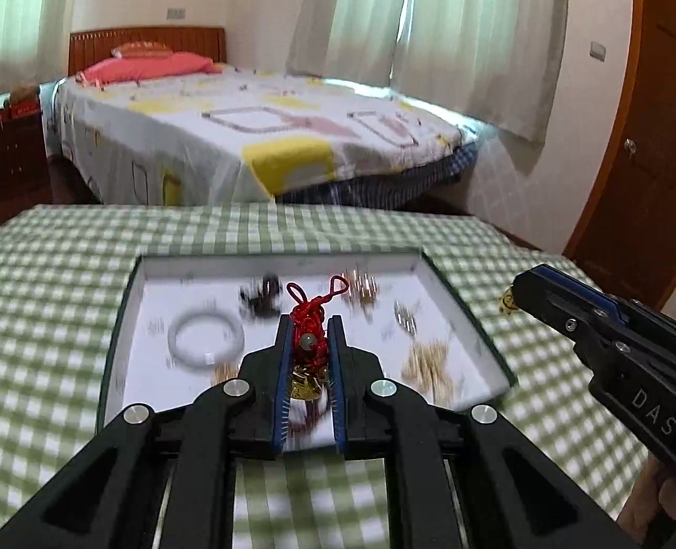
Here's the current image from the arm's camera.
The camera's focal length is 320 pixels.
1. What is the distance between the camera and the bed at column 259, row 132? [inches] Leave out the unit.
23.2
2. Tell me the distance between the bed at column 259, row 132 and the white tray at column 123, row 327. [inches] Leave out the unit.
19.2
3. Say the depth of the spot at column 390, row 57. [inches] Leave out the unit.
60.4
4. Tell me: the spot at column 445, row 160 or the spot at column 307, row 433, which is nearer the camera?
spot at column 307, row 433
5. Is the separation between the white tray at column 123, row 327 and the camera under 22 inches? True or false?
True.
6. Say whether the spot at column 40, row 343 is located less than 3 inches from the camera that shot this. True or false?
False.
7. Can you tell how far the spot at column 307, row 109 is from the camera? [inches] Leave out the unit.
35.8
